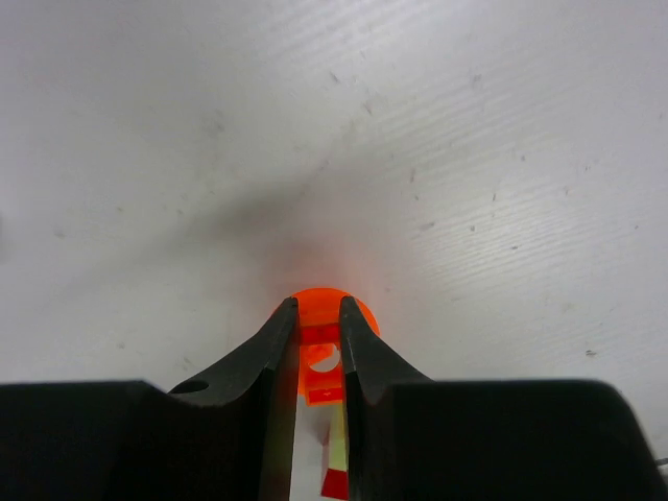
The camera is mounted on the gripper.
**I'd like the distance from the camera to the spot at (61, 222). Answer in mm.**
approx. 190 mm

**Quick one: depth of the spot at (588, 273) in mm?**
approx. 195 mm

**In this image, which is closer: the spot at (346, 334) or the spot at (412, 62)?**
the spot at (346, 334)

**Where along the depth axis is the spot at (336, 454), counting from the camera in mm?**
approx. 194 mm

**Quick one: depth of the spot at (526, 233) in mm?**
approx. 189 mm

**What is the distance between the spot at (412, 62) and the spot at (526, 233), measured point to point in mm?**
approx. 91 mm

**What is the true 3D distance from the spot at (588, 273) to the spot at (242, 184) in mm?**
approx. 167 mm

